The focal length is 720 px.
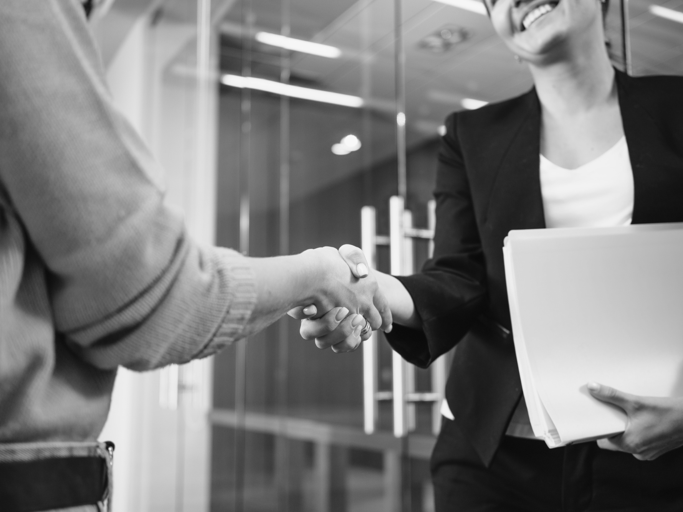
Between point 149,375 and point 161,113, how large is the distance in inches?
60.0

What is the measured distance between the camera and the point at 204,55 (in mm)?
3804

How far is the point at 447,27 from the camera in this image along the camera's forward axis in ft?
7.16

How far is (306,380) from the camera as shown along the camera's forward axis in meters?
2.95

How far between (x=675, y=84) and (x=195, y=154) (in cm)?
310

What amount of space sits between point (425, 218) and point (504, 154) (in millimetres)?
1070

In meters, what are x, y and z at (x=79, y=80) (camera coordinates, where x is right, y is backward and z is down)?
(-0.21, -0.58, -0.14)

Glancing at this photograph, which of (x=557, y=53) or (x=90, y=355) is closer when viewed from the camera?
(x=90, y=355)

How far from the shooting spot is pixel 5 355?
0.58 meters

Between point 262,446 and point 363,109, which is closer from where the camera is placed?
point 363,109

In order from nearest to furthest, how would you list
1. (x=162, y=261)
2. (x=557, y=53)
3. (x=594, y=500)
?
(x=162, y=261) < (x=594, y=500) < (x=557, y=53)

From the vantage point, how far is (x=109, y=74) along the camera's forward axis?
15.8ft

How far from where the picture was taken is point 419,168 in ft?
7.52

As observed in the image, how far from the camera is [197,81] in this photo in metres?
3.91

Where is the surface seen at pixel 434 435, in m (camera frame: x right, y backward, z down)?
(0.29, -2.23, 0.56)

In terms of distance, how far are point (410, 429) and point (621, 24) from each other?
1.35m

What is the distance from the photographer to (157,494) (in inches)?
154

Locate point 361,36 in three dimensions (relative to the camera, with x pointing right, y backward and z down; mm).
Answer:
(74, -2652, -810)

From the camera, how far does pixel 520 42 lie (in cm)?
124

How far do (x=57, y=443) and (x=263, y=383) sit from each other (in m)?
2.63

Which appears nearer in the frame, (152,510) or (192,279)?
(192,279)

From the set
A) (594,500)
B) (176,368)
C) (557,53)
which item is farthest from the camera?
(176,368)

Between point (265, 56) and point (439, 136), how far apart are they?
4.54 ft
